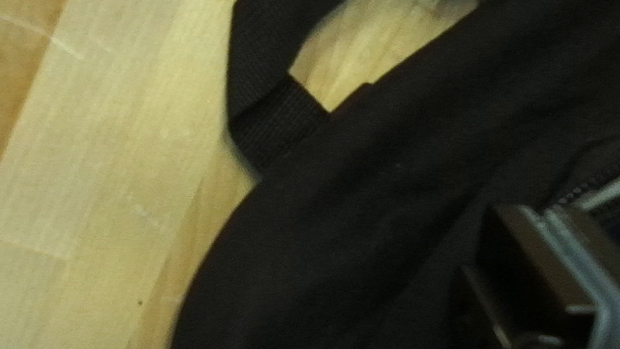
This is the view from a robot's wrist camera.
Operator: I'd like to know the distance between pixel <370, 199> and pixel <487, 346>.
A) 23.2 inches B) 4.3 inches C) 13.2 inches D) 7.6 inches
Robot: B)
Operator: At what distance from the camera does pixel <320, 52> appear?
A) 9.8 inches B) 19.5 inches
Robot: A)
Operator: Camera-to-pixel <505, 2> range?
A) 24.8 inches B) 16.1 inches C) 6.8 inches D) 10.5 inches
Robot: D)
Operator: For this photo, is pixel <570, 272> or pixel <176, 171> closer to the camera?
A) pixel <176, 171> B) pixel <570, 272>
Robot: B)
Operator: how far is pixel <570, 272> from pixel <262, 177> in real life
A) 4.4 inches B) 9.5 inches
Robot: A)
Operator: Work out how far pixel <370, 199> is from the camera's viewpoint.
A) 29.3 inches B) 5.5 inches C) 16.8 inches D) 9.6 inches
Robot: D)
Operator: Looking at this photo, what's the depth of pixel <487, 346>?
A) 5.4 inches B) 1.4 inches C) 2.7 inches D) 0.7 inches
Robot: A)
